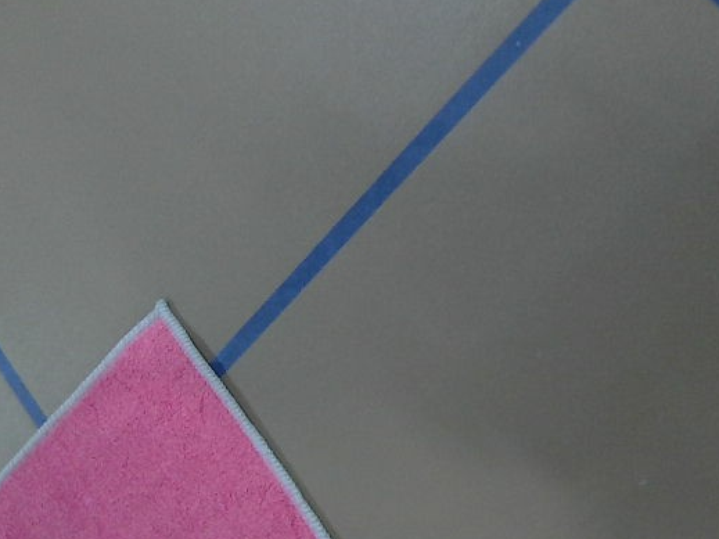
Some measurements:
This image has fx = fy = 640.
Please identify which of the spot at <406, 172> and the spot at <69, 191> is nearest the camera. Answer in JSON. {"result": "spot at <406, 172>"}
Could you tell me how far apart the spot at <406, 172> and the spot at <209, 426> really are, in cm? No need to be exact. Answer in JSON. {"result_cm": 16}
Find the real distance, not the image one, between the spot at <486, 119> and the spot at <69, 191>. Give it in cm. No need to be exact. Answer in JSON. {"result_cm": 24}
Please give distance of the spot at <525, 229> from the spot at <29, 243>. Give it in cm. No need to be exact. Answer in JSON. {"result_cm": 29}
